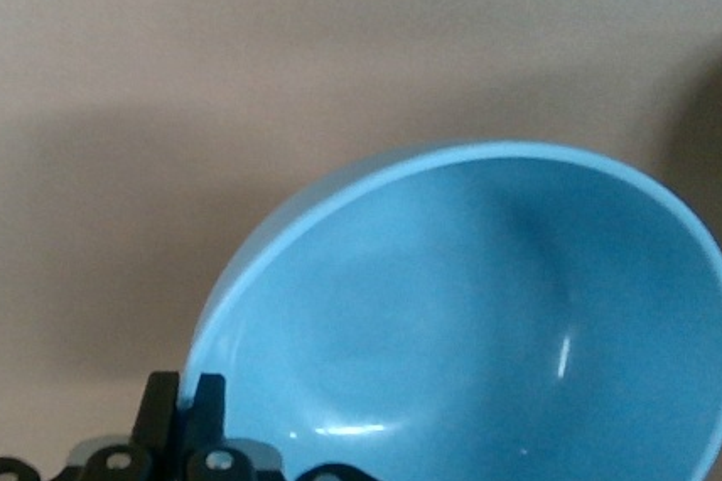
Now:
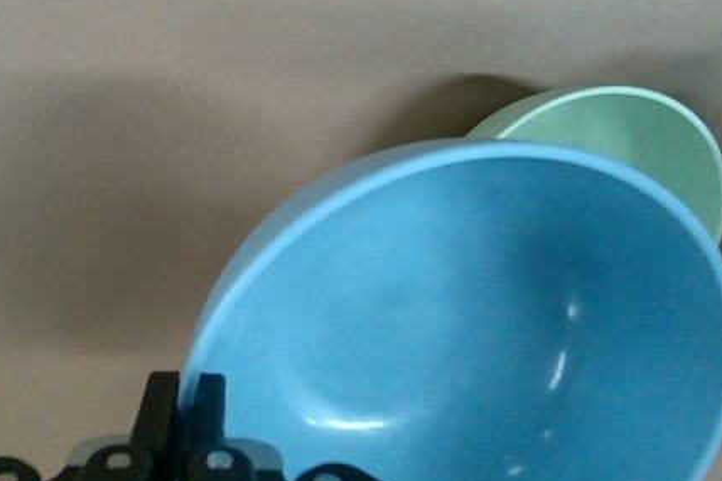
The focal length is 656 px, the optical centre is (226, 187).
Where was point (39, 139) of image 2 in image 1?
[375, 142]
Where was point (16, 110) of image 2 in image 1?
[354, 117]
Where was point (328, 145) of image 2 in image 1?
[646, 115]
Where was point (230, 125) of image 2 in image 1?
[552, 107]
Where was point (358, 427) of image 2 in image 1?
moved
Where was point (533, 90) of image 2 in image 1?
out of view
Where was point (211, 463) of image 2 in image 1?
on the gripper
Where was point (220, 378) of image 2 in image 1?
on the gripper
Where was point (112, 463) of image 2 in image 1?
on the gripper
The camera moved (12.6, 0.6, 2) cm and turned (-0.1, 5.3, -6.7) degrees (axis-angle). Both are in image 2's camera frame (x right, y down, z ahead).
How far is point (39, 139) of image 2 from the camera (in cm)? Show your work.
Same point in image 1: (375, 142)
Lens distortion: small
With the camera's turn undone = (375, 142) rotated by (0.1, -5.3, 6.7) degrees = (317, 156)
Parallax in x = 317 − 39 = 278 px
Pixels from centre = 317 − 226 = 91 px
Depth = (focal length × move right − pixels from centre × move ahead) ÷ parallax = (656 × 12.6 − 91 × 2) ÷ 278 = (8265.6 − 182) ÷ 278 = 8083.6 ÷ 278 = 29.1 cm
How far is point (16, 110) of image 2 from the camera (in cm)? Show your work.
Same point in image 1: (354, 117)
Lens distortion: small
With the camera's turn undone = (354, 117) rotated by (0.1, -5.3, 6.7) degrees = (299, 129)
Parallax in x = 299 − 16 = 283 px
Pixels from centre = 299 − 226 = 73 px
Depth = (focal length × move right − pixels from centre × move ahead) ÷ parallax = (656 × 12.6 − 73 × 2) ÷ 283 = (8265.6 − 146) ÷ 283 = 8119.6 ÷ 283 = 28.7 cm
